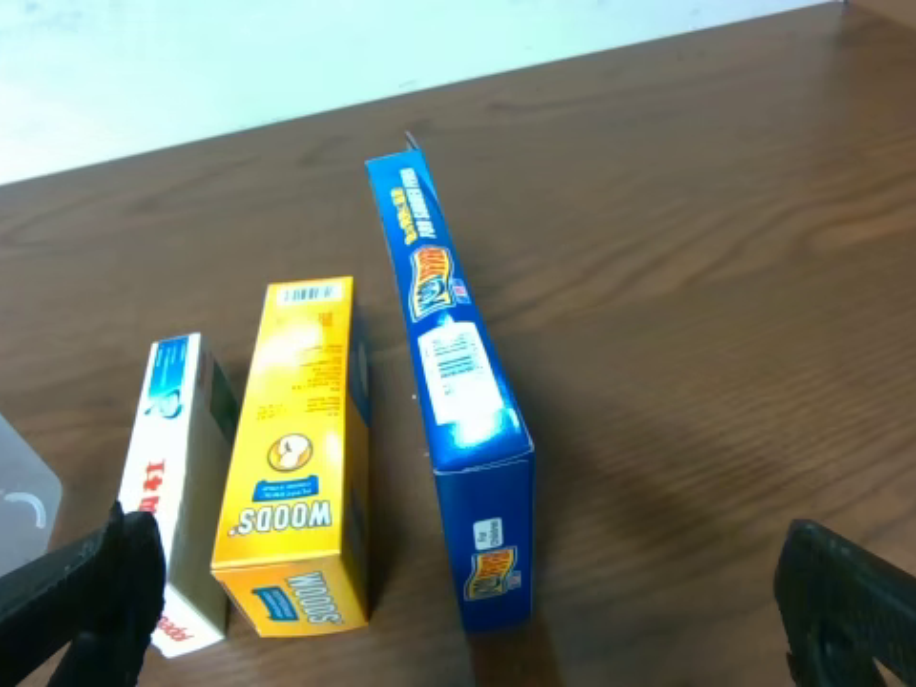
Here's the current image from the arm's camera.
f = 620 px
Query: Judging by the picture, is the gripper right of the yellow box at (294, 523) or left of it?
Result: Right.
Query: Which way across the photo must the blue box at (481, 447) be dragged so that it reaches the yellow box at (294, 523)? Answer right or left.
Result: Left.
